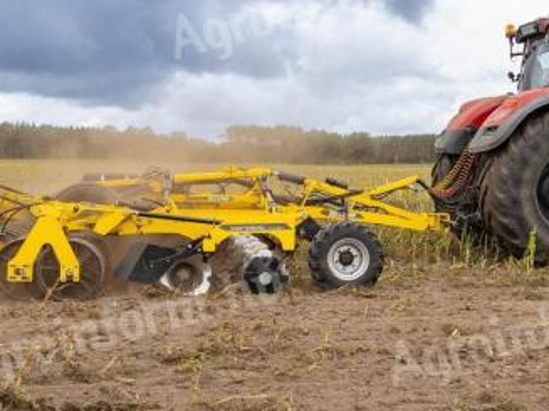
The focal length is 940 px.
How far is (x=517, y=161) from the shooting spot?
7391 millimetres

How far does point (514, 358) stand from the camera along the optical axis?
15.2 feet

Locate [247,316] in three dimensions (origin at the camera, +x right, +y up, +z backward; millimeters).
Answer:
(-156, -661, -5687)

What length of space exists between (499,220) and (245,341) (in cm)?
324

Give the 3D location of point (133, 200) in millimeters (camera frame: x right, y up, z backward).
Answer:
(-1127, 42, -7681)

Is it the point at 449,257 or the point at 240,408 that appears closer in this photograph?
the point at 240,408

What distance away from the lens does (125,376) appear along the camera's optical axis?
444cm

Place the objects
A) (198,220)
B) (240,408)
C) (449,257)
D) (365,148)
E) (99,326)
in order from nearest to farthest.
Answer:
(240,408) < (99,326) < (198,220) < (449,257) < (365,148)

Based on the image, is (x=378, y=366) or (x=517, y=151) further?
(x=517, y=151)

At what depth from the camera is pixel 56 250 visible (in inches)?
245

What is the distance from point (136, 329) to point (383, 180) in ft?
50.8

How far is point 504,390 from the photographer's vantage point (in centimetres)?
412

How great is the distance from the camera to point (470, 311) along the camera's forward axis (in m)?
5.89

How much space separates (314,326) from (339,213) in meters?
1.93

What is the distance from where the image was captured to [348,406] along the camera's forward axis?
394cm

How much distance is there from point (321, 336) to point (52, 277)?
211 centimetres

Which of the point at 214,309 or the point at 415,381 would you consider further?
the point at 214,309

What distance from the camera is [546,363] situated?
4.52 m

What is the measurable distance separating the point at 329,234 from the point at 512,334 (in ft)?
5.88

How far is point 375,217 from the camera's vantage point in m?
7.21

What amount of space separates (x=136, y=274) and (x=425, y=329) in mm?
2179

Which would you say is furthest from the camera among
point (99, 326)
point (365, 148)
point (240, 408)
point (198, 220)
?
point (365, 148)

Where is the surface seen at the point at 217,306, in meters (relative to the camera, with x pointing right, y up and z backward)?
(-0.36, -0.63, -6.01)
